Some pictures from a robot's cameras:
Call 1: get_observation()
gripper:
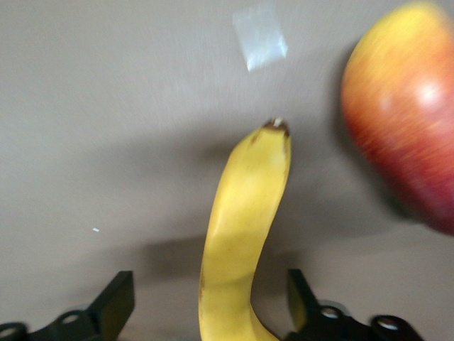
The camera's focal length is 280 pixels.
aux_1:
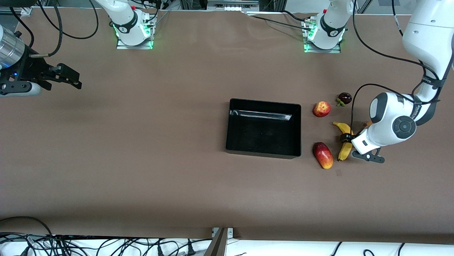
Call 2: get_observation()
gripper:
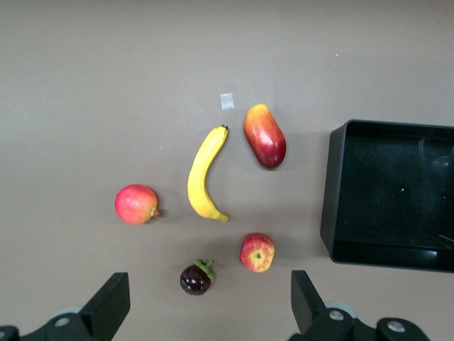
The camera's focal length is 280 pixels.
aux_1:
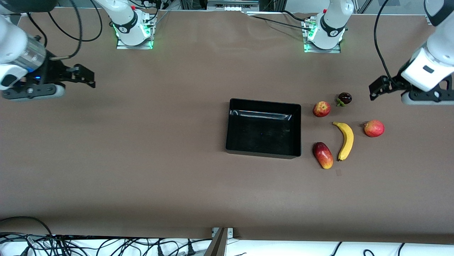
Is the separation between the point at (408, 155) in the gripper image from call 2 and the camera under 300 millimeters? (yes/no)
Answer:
No
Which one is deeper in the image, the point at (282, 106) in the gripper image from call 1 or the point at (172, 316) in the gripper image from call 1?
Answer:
The point at (172, 316) in the gripper image from call 1
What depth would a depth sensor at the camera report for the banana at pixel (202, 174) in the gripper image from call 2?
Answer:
Roughly 523 millimeters
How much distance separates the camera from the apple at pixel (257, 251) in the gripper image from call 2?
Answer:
Roughly 504 millimeters
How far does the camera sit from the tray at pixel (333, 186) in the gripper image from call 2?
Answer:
Roughly 485 millimeters
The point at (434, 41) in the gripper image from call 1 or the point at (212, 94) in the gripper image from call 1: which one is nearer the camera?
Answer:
The point at (434, 41) in the gripper image from call 1
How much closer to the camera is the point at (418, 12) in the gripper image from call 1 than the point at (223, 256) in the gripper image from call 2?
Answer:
449 millimeters
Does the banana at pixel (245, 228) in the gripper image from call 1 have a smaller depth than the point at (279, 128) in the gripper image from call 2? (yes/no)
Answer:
Yes
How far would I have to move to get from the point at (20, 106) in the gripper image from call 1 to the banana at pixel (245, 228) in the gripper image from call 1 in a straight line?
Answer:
Roughly 154 millimeters
